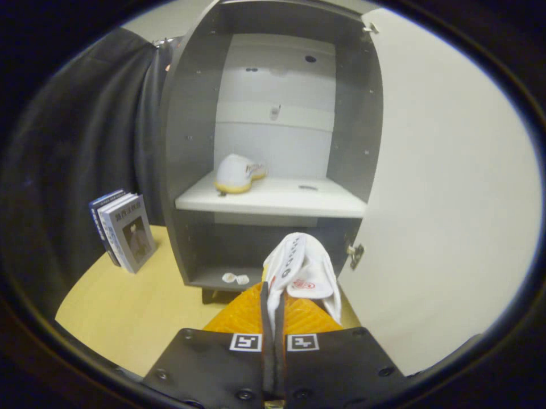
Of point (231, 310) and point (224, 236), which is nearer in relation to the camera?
point (231, 310)

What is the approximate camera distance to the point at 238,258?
0.421 m

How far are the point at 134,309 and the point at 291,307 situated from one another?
0.498 m

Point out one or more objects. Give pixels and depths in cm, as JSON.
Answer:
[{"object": "grey shoe cabinet", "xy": [190, 113], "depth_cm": 28.7}, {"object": "yellowish sole", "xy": [235, 190], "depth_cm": 32.3}, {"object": "wooden tabletop", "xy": [133, 307], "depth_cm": 31.7}, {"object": "hinge", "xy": [354, 254], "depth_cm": 33.1}]

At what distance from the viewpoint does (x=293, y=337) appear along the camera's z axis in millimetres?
62

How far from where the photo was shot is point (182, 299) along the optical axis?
0.398 meters

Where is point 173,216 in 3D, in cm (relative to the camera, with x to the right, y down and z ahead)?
(-15.8, 2.0, 26.5)

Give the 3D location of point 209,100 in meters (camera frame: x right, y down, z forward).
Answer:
(-0.156, -0.294, 0.371)

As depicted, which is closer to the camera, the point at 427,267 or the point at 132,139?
the point at 427,267

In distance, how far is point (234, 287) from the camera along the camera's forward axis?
12.99 inches

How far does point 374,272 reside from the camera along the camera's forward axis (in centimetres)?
26.4

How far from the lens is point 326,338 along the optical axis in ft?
0.195

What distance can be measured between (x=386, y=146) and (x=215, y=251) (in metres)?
0.450

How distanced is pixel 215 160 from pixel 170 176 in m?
0.298

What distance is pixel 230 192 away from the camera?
0.323 meters

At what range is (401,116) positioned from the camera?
8.08 inches

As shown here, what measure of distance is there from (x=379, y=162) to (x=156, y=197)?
93.8 centimetres

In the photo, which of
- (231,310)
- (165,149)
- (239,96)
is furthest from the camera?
(239,96)
